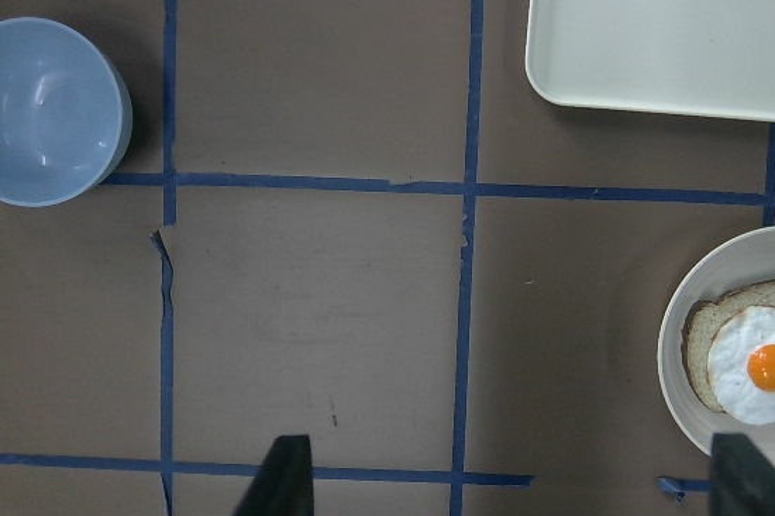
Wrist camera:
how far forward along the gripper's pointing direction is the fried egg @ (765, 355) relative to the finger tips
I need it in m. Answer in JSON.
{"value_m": 0.331}
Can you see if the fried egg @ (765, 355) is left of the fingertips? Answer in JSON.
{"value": false}
